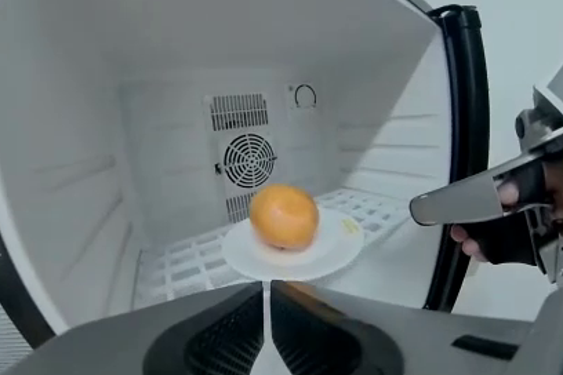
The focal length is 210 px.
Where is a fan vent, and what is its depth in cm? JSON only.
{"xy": [249, 159], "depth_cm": 30.0}
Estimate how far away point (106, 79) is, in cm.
18.1
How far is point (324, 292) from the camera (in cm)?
8.8
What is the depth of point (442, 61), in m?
0.192
